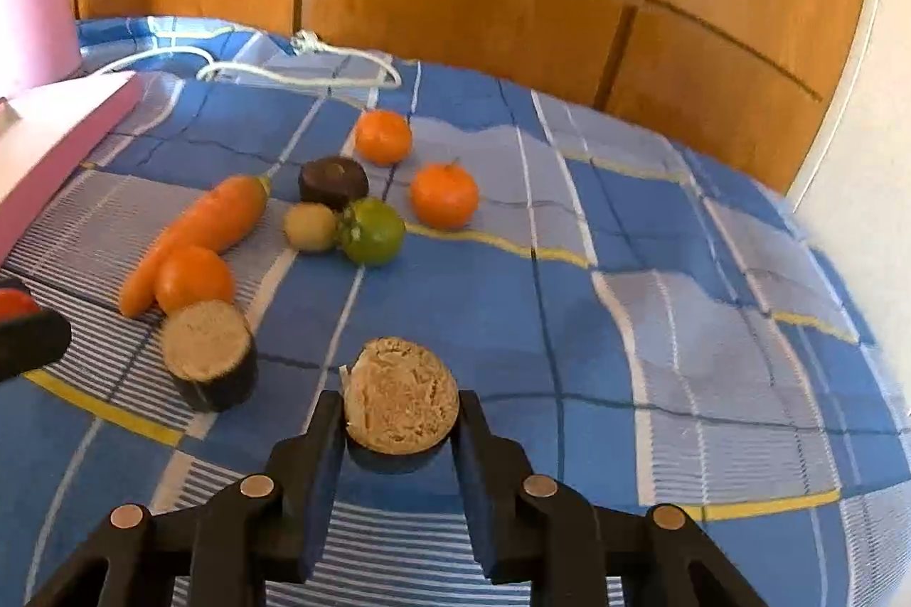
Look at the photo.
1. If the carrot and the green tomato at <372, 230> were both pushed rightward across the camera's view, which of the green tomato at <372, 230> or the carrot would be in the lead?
the green tomato
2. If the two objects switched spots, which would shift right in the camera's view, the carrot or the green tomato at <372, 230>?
the carrot
